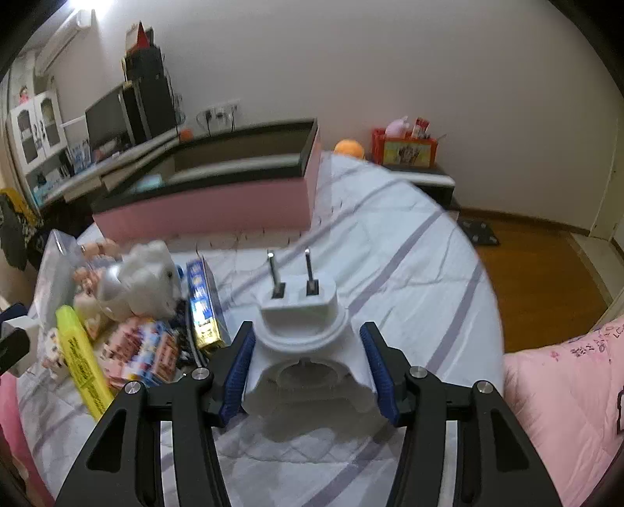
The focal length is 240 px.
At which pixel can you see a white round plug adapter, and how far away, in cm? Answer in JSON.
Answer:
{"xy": [304, 335], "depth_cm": 8.1}

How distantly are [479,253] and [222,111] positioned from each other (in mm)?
1717

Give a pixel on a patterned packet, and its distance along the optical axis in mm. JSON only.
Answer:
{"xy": [144, 351], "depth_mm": 107}

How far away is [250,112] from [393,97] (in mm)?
800

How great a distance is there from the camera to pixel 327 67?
931 mm

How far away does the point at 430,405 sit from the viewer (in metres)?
0.06

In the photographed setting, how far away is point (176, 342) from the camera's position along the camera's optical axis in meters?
0.12

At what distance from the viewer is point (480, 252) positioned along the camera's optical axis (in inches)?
45.66

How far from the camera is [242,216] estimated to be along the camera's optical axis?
205mm

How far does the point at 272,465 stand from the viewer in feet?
0.26

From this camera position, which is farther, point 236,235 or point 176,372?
point 236,235

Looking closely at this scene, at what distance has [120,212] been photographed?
0.682 feet

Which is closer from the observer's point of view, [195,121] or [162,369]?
[162,369]

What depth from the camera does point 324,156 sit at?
0.34m

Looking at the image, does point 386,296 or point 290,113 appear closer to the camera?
point 386,296

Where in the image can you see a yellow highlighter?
(84, 363)

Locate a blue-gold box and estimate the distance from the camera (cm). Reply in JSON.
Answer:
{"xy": [203, 308], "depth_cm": 13.2}

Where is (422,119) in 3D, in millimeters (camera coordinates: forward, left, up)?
(1039, -646, 821)

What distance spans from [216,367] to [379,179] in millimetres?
266

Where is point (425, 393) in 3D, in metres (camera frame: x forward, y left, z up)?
(0.062, -0.037, -0.040)

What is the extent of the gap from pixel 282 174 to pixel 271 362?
0.469 feet
